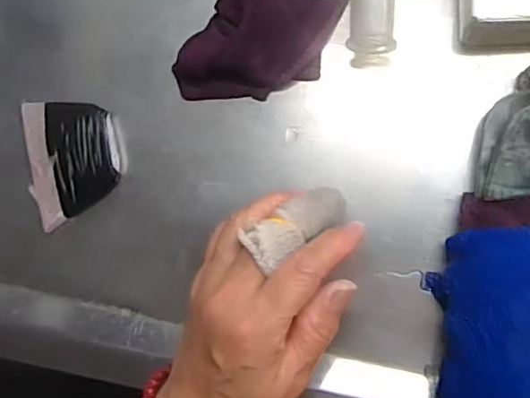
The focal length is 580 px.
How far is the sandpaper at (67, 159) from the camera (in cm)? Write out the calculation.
Edge pixels: (53, 102), (53, 232)
True span ≈ 8.7 cm
Apparent span = 232 - 102 = 130 px
Depth = focal length × true span / apparent span = 580 × 8.7 / 130 = 38.8 cm
